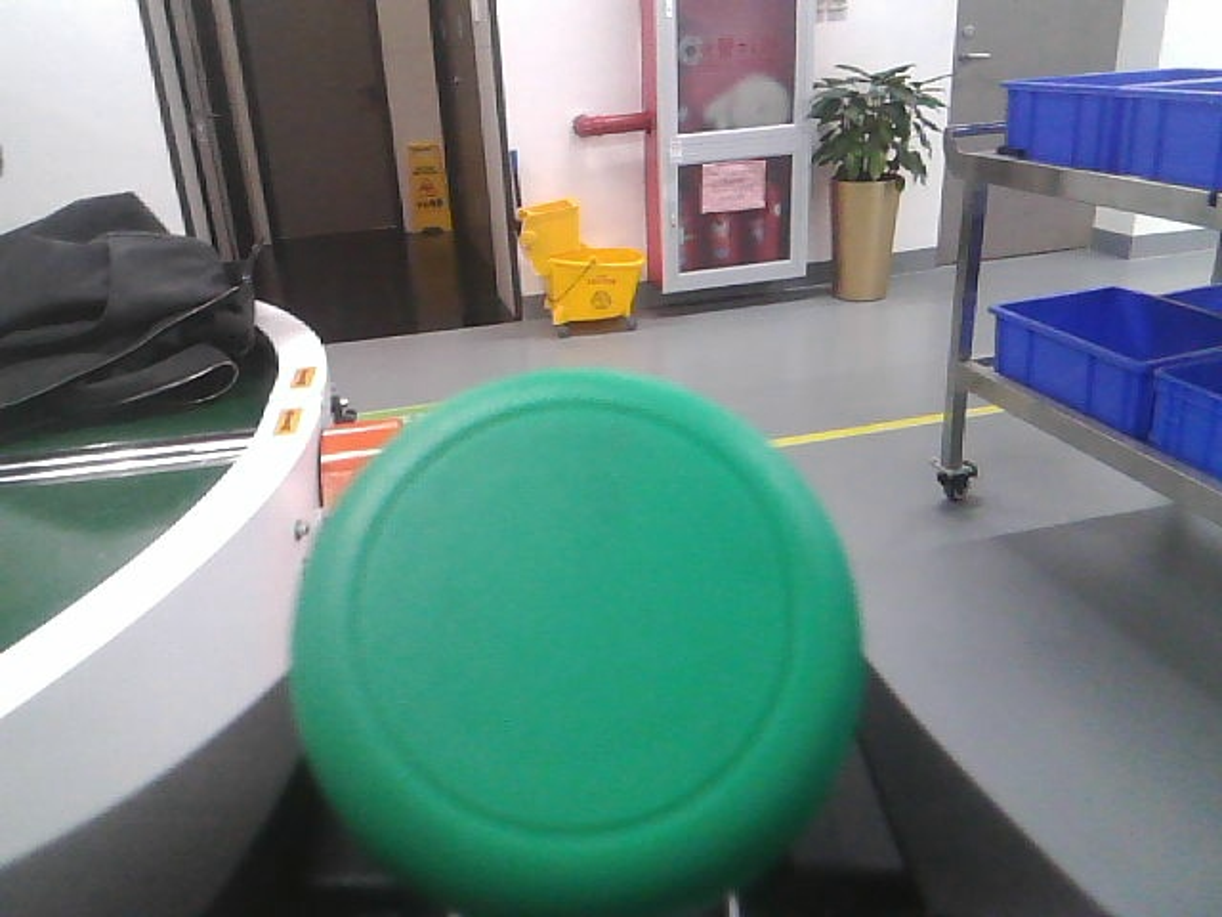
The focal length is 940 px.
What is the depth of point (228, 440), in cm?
106.5
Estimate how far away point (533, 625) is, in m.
0.070
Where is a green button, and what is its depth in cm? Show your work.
Position in the image: (575, 640)
Edge pixels: (293, 642), (862, 642)
Size in the image = 862 - 293 = 569 px
Actual size: about 4.3 cm
Distance from the camera = focal length * actual size / size in the image = 940 * 4.3 / 569 = 7.1 cm
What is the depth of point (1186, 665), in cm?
182.0
